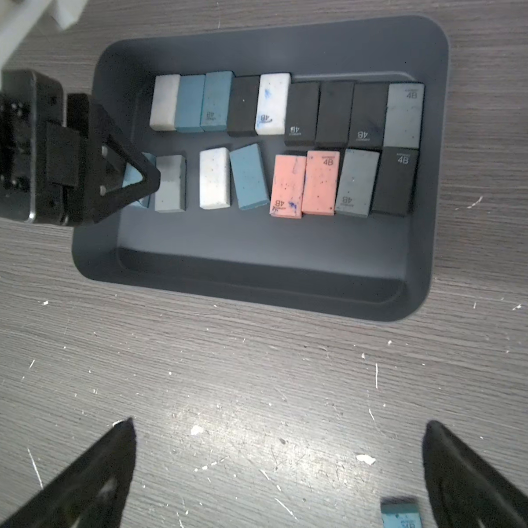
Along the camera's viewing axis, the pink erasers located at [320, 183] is 23 cm out.
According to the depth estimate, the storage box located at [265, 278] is 24 cm from the camera.
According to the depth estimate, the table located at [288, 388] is 23 cm from the camera.
